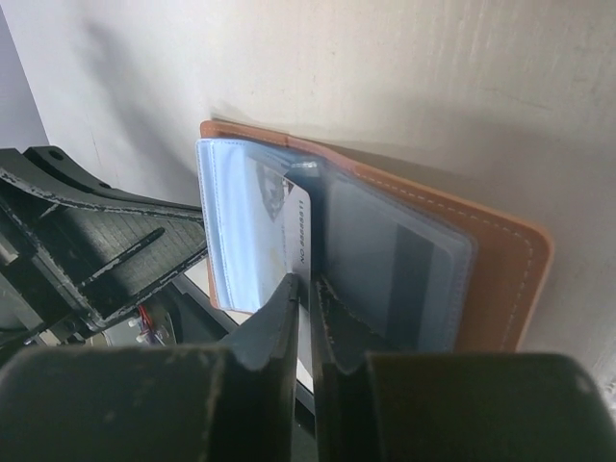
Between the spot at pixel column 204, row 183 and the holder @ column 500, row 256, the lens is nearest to the holder @ column 500, row 256.
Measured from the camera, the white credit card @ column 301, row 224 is 14.4 cm away.
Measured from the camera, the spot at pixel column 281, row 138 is 15.6 cm away.
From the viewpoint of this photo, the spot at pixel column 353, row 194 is 12.8 cm away.
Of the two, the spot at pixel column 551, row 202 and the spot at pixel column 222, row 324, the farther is the spot at pixel column 222, row 324.
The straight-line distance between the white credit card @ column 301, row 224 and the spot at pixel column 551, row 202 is 8.1 cm.
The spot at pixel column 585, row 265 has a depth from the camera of 9.6 cm.
